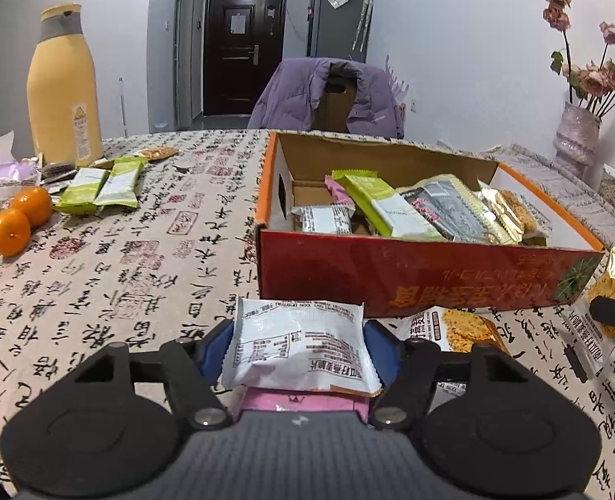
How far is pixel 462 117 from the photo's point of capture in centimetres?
129.1

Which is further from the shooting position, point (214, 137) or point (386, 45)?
point (386, 45)

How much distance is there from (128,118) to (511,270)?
2.865m

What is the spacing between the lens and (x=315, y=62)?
1047mm

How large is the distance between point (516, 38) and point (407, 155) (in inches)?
43.18

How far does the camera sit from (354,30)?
7.911 ft

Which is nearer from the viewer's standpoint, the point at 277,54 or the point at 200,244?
the point at 200,244

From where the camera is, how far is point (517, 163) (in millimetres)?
671

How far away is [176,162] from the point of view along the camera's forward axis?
437 millimetres

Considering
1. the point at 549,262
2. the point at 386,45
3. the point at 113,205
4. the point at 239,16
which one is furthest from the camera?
the point at 239,16

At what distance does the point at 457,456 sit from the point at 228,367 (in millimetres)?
109

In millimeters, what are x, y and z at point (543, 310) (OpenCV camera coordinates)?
(225, 57, 226)

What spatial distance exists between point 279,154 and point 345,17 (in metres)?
2.944

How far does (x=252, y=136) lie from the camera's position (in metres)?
0.586

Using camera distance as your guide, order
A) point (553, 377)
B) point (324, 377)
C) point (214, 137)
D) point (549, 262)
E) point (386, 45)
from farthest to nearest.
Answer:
point (386, 45) → point (214, 137) → point (549, 262) → point (553, 377) → point (324, 377)

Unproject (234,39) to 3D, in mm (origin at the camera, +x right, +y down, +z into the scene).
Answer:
(-1045, -3044, 3635)

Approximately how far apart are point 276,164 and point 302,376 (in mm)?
206

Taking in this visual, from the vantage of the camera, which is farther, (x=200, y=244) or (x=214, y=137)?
(x=214, y=137)

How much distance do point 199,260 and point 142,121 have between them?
2.644m

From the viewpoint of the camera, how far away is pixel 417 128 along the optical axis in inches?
69.50

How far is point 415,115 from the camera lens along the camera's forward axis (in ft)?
5.844

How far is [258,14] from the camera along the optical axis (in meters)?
3.458

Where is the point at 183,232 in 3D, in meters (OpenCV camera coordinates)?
(-0.119, -0.017, 0.281)
